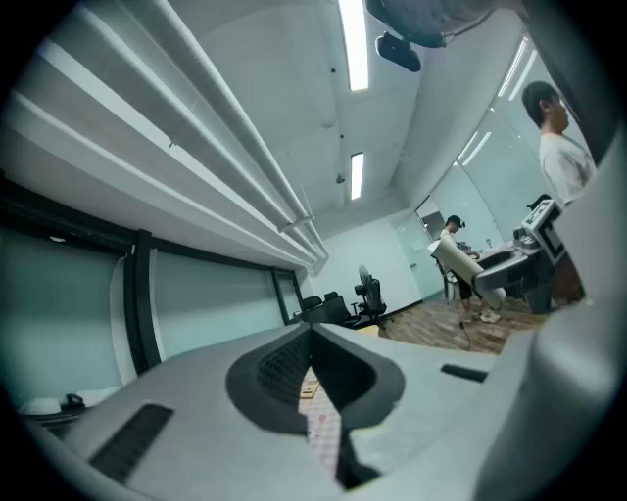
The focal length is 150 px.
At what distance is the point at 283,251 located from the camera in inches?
83.90

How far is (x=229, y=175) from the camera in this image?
0.734m

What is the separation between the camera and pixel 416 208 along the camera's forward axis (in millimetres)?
3468

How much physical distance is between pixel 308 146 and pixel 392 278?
344.6cm

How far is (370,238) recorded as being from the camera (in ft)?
12.445

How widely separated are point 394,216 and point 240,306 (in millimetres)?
4148

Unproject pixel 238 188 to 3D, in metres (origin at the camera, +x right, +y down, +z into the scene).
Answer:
(-0.475, -0.400, 0.847)

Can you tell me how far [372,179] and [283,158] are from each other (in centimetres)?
245.4

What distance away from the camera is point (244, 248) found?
4.057 ft

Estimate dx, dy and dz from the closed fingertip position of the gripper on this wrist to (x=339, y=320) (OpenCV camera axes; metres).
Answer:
(0.572, 1.477, 2.920)

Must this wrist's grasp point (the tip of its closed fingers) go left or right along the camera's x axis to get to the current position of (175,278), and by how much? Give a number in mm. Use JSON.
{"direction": "left", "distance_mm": 931}

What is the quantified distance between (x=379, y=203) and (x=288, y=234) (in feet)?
10.944

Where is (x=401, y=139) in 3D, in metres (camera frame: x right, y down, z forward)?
(1.809, -2.292, 2.339)

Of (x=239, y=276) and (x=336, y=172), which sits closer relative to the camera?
(x=239, y=276)

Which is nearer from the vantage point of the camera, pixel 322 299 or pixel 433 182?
pixel 433 182

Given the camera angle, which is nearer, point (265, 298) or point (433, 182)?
point (265, 298)

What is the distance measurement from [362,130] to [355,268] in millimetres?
3026

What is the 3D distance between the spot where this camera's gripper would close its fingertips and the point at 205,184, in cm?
103.2

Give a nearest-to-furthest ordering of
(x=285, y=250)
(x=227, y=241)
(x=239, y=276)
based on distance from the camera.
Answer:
(x=227, y=241), (x=239, y=276), (x=285, y=250)

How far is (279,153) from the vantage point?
5.852 feet

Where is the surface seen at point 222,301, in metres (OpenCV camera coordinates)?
(-0.774, 0.441, 1.120)

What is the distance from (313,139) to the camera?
1969mm

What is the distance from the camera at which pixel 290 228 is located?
61.06 inches

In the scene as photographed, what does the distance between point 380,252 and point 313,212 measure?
2.095m

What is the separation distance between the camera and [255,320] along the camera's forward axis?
1.423 m

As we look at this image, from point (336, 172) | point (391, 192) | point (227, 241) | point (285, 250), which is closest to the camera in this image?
point (227, 241)

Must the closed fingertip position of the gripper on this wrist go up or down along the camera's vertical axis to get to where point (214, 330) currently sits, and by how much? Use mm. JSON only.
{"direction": "down", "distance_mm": 550}
